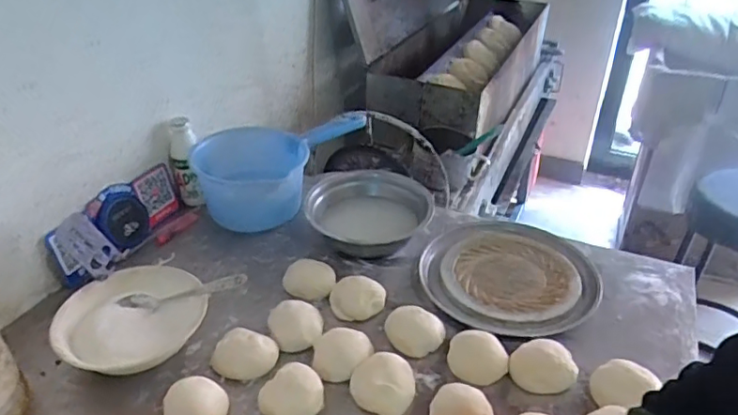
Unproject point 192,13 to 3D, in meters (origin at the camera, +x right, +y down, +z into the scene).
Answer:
(-0.280, -0.308, 0.895)

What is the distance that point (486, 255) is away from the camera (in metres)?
0.83

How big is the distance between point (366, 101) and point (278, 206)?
2.012ft

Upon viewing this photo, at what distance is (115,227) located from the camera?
2.638 feet

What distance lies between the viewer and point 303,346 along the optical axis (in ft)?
2.24

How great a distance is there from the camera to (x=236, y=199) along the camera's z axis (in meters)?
0.83

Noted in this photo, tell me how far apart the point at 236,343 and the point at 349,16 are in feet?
2.58

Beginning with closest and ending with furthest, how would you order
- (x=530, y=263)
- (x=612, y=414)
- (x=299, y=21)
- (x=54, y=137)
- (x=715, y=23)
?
(x=612, y=414) → (x=54, y=137) → (x=530, y=263) → (x=299, y=21) → (x=715, y=23)

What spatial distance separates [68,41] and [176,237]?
0.31 metres

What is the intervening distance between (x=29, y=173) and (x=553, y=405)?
68.2 cm

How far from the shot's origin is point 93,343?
0.63m

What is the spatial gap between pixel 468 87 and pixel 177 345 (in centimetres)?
107.7

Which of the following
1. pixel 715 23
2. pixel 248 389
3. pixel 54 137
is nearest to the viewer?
pixel 248 389

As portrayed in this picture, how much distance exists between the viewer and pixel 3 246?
68.5cm

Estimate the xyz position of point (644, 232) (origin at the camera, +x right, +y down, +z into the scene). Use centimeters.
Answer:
(112.5, 10.2, 229.9)

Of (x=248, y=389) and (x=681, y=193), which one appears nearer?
(x=248, y=389)

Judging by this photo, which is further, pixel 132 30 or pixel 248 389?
pixel 132 30

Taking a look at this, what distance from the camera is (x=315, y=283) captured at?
0.76 m

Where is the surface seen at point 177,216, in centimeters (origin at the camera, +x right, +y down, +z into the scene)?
(-30.8, 1.4, 90.7)

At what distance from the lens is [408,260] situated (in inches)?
33.84

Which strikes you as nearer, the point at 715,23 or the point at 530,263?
the point at 530,263

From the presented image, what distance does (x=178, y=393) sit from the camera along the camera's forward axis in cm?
58.9

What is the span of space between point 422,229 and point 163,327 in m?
0.41
